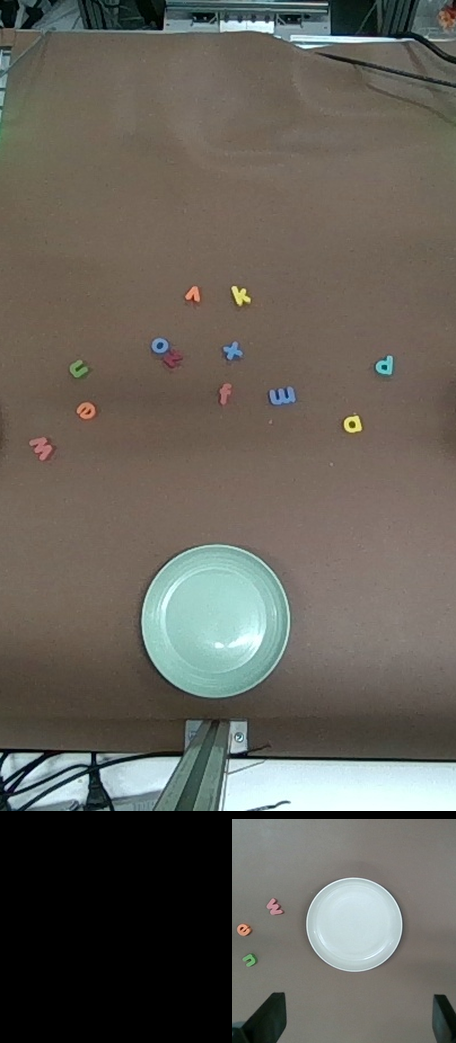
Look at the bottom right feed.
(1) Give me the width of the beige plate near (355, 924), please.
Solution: 19.9 centimetres
